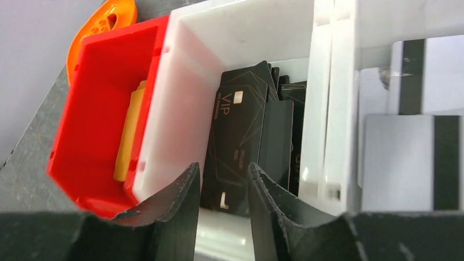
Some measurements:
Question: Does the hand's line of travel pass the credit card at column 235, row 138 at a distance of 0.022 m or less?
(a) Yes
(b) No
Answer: b

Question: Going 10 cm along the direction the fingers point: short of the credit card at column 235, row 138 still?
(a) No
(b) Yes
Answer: a

